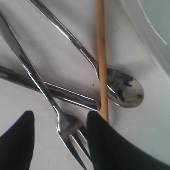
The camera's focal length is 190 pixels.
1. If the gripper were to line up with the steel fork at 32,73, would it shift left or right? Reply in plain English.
The lateral correction needed for the steel fork at 32,73 is to the left.
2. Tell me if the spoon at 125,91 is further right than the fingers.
Yep
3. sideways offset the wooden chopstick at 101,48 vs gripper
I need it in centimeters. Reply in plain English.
The left/right displacement of the wooden chopstick at 101,48 relative to the tool tip is 3.5 cm to the right.
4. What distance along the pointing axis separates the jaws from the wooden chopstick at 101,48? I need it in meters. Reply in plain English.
Looking down the gripper's axis, the fingertips are behind the wooden chopstick at 101,48 by 0.059 m.
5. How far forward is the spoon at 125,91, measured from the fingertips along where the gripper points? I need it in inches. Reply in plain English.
Measured along the approach axis, the fingertips are short of the spoon at 125,91 by 1.5 in.
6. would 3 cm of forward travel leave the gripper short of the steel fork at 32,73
Yep
